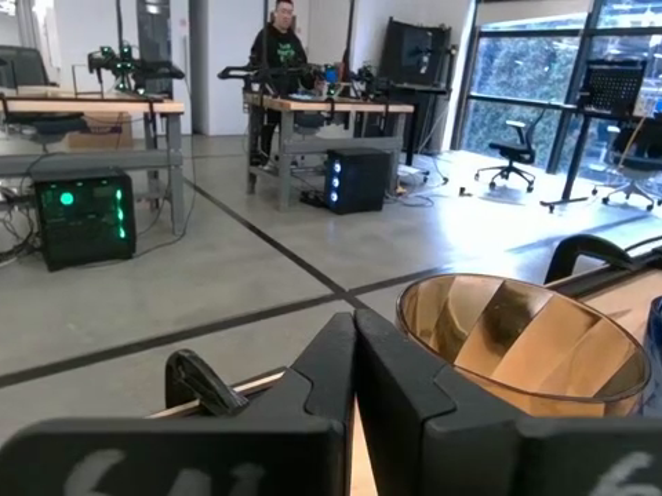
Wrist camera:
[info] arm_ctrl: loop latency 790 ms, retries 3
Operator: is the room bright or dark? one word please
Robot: bright
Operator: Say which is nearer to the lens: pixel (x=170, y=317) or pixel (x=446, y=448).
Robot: Pixel (x=446, y=448).
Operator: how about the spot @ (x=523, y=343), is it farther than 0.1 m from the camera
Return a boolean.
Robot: True
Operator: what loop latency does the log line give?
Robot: the log gives a loop latency of 790 ms.
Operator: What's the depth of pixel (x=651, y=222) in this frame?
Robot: 4.27 m.
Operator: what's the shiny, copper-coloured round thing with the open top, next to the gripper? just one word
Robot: bowl
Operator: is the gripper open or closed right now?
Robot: it looks closed
